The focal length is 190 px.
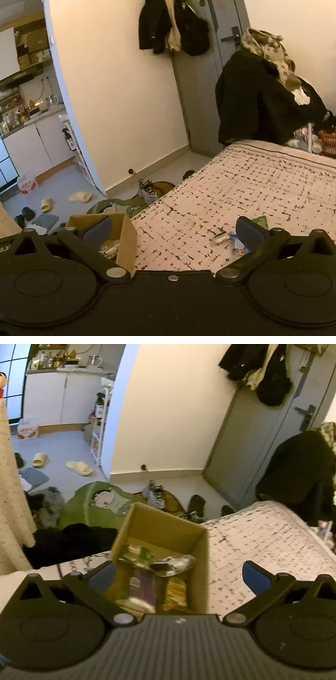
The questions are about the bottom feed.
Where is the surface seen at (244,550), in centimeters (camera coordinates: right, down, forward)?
(20.5, 10.3, 48.4)

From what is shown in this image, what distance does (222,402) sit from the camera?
4.455 feet

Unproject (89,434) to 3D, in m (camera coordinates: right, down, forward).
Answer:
(-0.778, -0.756, 1.669)

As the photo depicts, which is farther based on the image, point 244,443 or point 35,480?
point 244,443

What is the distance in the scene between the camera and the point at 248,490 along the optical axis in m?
1.437

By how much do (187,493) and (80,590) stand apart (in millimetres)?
1459

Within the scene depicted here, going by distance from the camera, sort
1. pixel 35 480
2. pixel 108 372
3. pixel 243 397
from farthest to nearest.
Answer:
pixel 108 372, pixel 243 397, pixel 35 480

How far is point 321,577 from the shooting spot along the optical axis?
71 mm

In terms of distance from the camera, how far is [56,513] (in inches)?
38.18

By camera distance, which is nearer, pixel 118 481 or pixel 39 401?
pixel 118 481

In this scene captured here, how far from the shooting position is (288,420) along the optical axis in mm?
1032

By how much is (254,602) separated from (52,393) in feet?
7.799

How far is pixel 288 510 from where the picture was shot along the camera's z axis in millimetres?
710

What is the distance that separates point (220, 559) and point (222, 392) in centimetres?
139.0

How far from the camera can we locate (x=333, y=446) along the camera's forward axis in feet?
2.034

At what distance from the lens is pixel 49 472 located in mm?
1249

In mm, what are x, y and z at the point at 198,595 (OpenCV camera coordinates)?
(47, 135, 289)

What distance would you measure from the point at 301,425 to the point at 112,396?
4.236ft

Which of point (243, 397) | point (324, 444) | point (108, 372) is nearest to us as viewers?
point (324, 444)

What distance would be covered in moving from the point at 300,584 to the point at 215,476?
170.7cm

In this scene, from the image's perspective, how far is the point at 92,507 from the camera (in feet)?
3.629

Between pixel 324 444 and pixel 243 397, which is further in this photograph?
pixel 243 397

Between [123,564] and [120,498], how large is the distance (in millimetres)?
951
